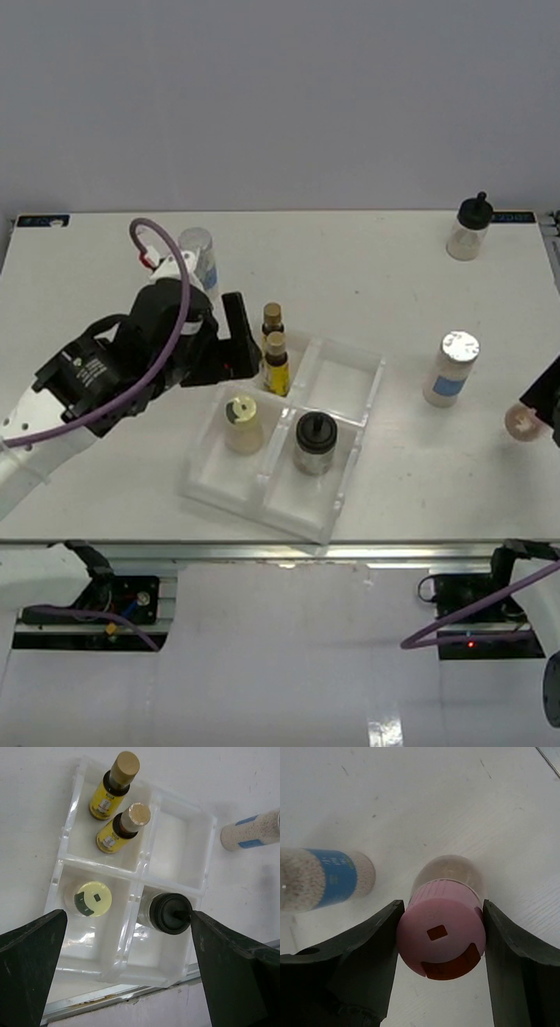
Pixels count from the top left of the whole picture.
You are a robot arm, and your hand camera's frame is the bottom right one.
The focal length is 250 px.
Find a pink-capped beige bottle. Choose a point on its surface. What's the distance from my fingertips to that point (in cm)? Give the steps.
Where the fingertips would meet: at (443, 906), depth ≈ 14.9 cm
Pink-capped beige bottle: at (441, 937), depth ≈ 12.3 cm
Ahead = object depth - fingertip depth = 12.3 - 14.9 = -2.6 cm
Right of the fingertips ≈ 0.0 cm
Down from the fingertips ≈ 1.3 cm
Total distance = √(ahead² + right² + down²) = √((-2.6)² + 0.0² + 1.3²) = 2.9 cm
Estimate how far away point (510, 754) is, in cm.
27.1
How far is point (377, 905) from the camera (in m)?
0.310
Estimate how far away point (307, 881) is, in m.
0.200
